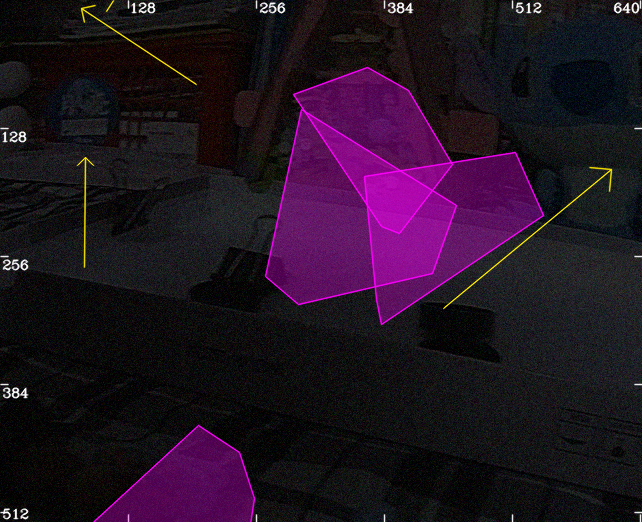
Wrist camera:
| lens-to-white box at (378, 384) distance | 22 cm |
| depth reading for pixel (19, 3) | 74 cm |
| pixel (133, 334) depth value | 26 cm |
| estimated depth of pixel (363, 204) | 46 cm |
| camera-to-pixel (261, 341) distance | 24 cm |
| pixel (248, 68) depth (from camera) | 71 cm |
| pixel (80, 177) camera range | 63 cm |
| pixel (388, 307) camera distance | 34 cm |
